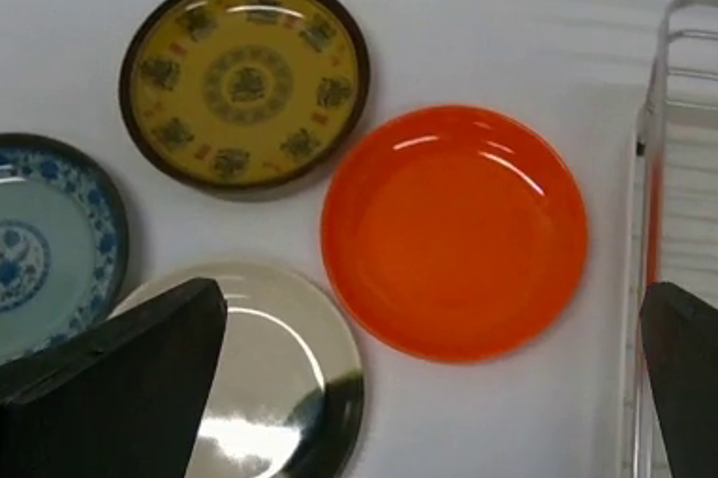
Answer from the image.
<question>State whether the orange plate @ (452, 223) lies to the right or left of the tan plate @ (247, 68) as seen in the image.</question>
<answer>right</answer>
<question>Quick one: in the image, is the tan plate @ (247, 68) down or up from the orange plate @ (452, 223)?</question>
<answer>up</answer>
